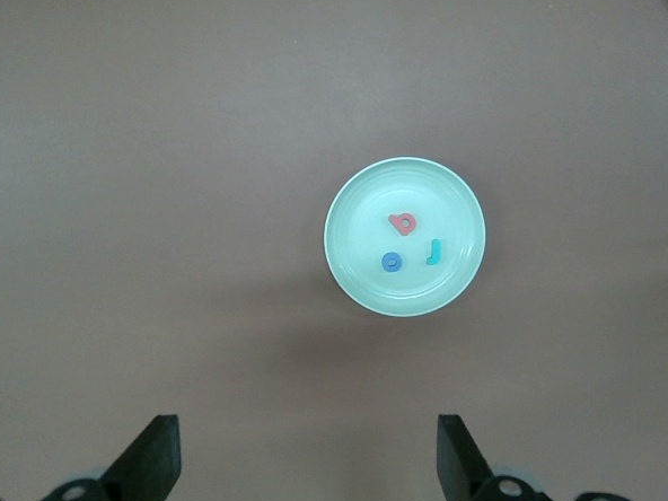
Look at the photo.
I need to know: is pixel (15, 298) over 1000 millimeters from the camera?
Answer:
no
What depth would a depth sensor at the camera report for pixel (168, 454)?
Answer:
140 millimeters
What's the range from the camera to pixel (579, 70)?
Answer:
523 millimeters
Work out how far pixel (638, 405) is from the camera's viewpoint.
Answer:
590 millimeters
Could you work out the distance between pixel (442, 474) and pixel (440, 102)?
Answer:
477 millimeters
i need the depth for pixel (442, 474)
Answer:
139 millimeters
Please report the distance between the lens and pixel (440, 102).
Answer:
533 millimeters
